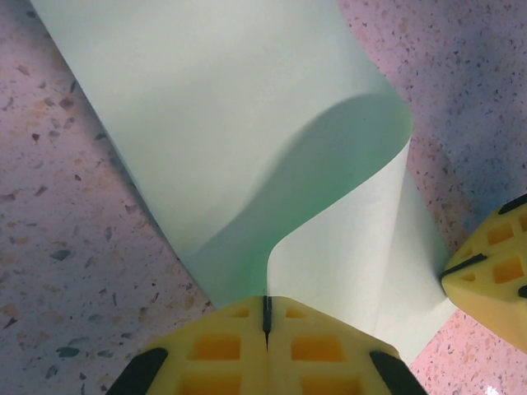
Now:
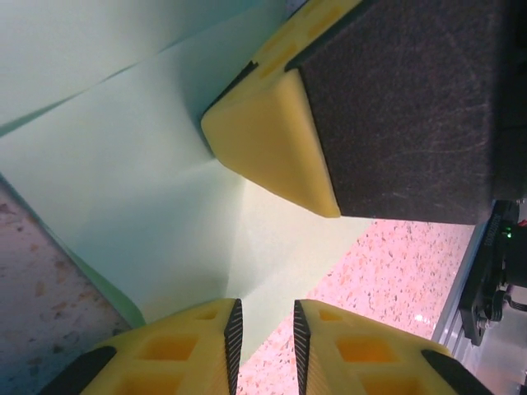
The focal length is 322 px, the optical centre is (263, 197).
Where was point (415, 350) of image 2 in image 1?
on the gripper
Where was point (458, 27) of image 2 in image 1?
out of view
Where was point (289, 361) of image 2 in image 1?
out of view
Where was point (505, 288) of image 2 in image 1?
out of view
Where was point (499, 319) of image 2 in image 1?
out of view
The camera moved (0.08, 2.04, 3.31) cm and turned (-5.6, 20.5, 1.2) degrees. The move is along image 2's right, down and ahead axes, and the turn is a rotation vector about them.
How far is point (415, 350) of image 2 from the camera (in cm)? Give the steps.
Match in image 1: it moves with the camera, so can't triangulate
Estimated depth ≈ 6.1 cm
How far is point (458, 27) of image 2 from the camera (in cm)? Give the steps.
Match in image 1: out of view, so can't triangulate
Estimated depth ≈ 4.7 cm
